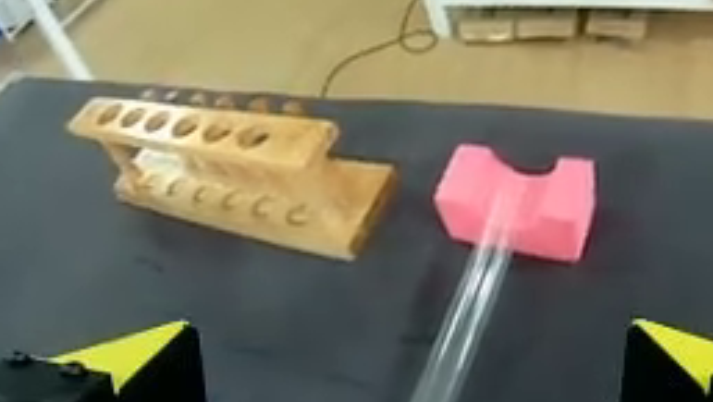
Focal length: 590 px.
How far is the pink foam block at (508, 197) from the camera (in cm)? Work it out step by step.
True span ~ 8.5 cm
Edge pixels: (440, 184), (593, 214)
Apparent span = sqrt((593 - 440)**2 + (214 - 184)**2) = 156 px
Depth = focal length * true span / apparent span = 590 * 8.5 / 156 = 32.1 cm
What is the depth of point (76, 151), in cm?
52.1
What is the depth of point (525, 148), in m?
0.383
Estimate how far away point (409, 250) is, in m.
0.345
